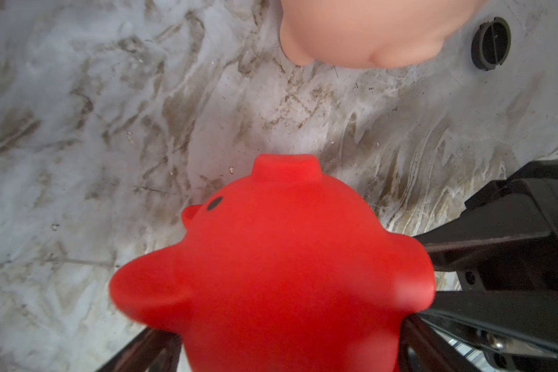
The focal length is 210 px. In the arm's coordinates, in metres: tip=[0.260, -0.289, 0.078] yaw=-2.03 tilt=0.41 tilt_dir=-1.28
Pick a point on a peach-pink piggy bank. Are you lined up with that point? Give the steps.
Peach-pink piggy bank: at (347, 33)
Spot straight below the gripper: (261, 250)
Gap right in the image ≈ 0.026 m
Gap up in the image ≈ 0.111 m
Image right, in the arm's axes = (cos(yaw), sin(yaw)) = (cos(-2.03), sin(-2.03)) = (-0.443, -0.896)
Image up, in the arm's axes = (-sin(yaw), cos(yaw)) = (0.896, -0.443)
Move = gap right × image right + gap up × image up = 0.026 × (-0.443, -0.896) + 0.111 × (0.896, -0.443) = (0.088, -0.072) m
Goal = tip + move = (0.260, -0.289) + (0.088, -0.072) = (0.348, -0.361) m
Length of the move = √(0.088² + (-0.072)²) = 0.114 m
Lined up (within 0.02 m)? 0.114 ≥ 0.02, so no
